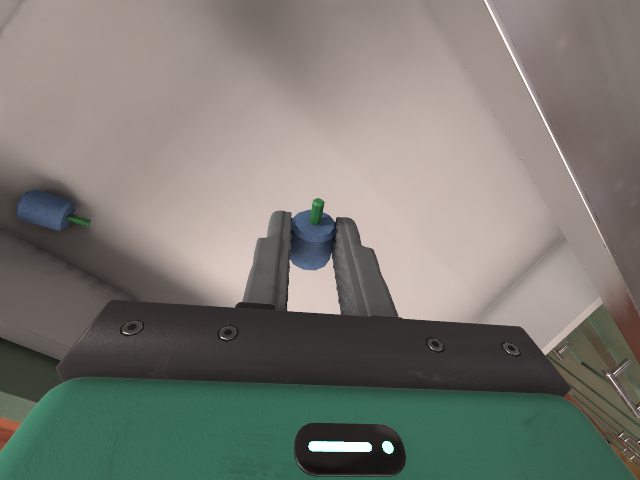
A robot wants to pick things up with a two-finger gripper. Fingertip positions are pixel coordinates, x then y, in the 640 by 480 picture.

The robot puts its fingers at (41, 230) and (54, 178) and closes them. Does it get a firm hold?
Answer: Yes

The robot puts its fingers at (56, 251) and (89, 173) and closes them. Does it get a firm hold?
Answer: No

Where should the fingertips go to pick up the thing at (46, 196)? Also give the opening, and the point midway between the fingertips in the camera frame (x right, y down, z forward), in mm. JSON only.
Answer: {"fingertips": [[46, 229], [68, 185]], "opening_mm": 40, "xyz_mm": [-197, -24, 226]}

